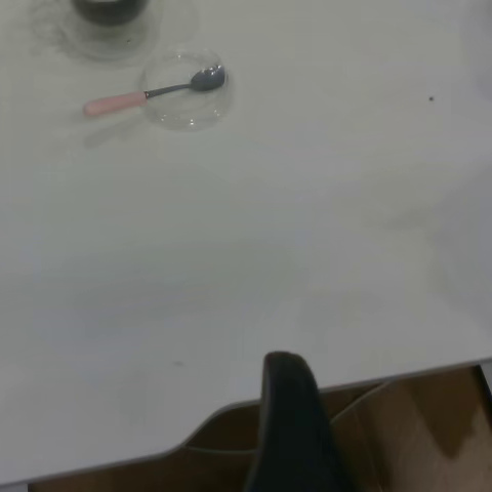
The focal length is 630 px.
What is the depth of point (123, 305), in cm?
48.8
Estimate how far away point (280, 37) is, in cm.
59.9
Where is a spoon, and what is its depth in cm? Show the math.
Pixel: (208, 79)
Opposite edges: (86, 114), (224, 74)
Apparent size = √((224 − 86)² + (114 − 74)²) = 144 px
Real size ≈ 13.1 cm
Depth = focal length × real size ÷ apparent size = 630 × 13.1 ÷ 144 = 57.3 cm
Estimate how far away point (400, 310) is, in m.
0.486
